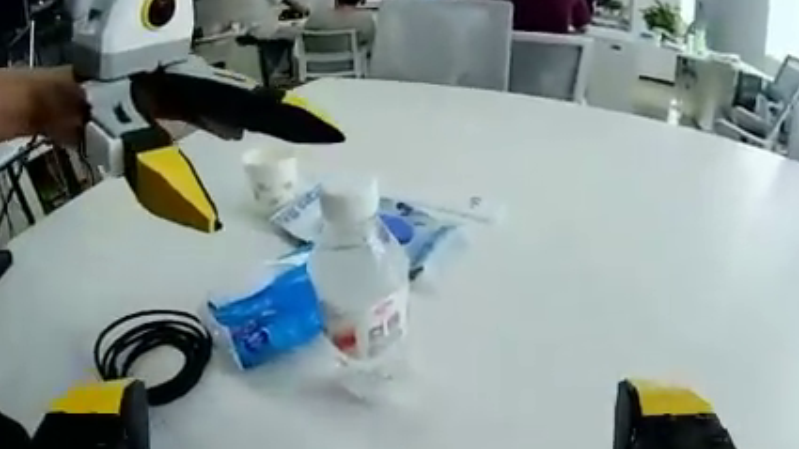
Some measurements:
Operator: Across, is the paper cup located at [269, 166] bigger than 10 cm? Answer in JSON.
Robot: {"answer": false}
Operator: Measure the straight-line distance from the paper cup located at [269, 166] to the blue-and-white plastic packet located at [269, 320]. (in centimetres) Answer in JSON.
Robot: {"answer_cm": 22.1}
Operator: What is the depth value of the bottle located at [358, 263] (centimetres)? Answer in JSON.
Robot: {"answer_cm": 22.5}
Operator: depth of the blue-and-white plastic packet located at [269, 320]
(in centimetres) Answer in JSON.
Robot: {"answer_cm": 33.6}
